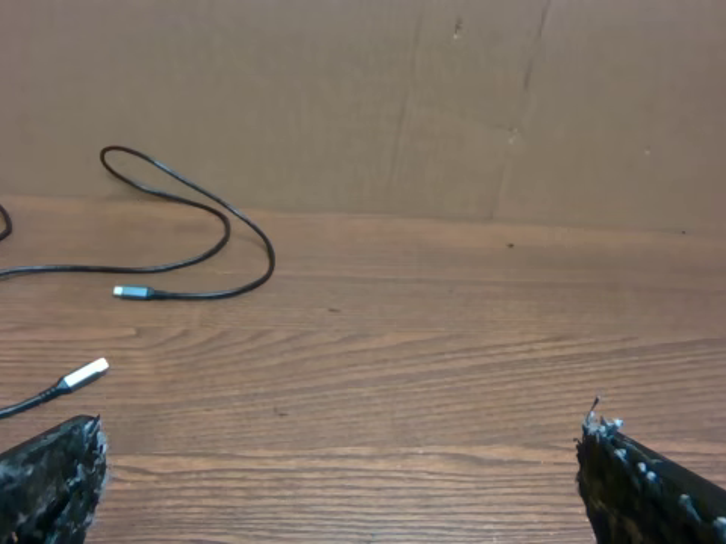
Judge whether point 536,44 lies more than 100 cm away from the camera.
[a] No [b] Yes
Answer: [a] No
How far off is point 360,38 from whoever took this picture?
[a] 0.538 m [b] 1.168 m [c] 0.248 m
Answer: [a] 0.538 m
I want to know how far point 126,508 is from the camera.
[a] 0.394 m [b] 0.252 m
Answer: [b] 0.252 m
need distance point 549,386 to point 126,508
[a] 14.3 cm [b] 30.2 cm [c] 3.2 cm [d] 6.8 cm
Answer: [b] 30.2 cm
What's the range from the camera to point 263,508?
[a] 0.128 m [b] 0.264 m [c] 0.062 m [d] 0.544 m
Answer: [b] 0.264 m
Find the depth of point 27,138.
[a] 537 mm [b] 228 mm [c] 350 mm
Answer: [a] 537 mm
